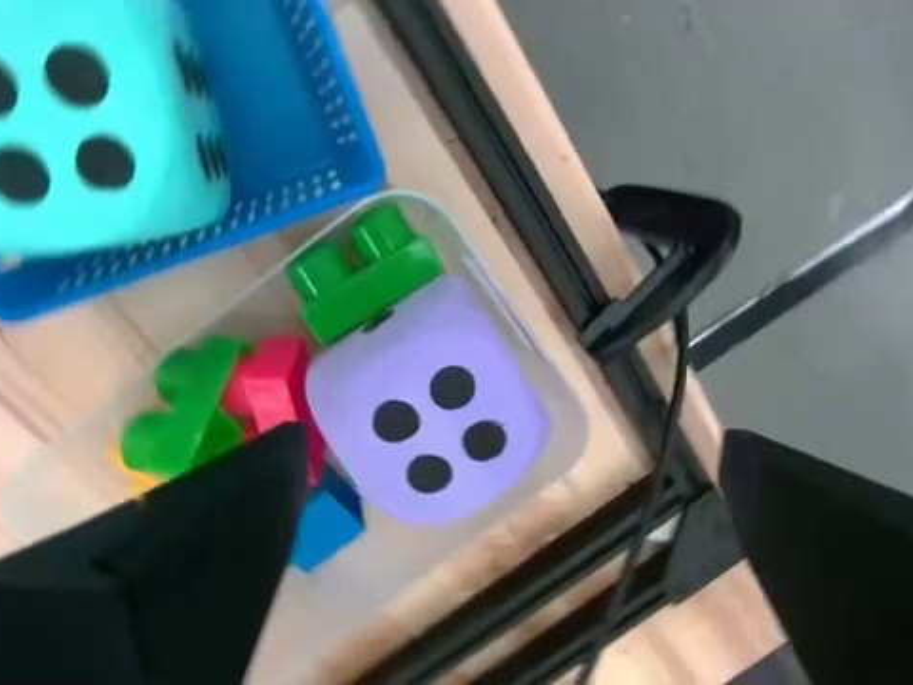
the depth move for the small blue basket at (303, 155) to reach the teal dice at (46, 92), relative to the camera, is closer
Decreasing the gripper's distance from the purple dice at (427, 406) requires a lateral move to the left.
To align with the gripper, the small blue basket at (303, 155) must be shifted in the image frame to the right.
